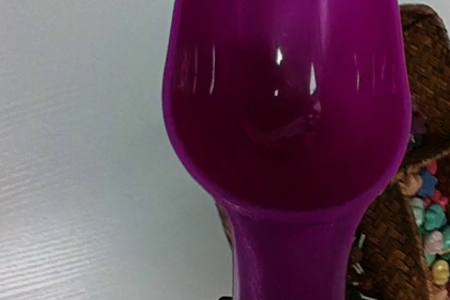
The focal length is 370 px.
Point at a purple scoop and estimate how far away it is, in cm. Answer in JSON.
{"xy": [289, 99], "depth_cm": 10.4}
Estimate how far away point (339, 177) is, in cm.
7.5
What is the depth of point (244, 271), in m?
0.064
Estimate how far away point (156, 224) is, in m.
0.231
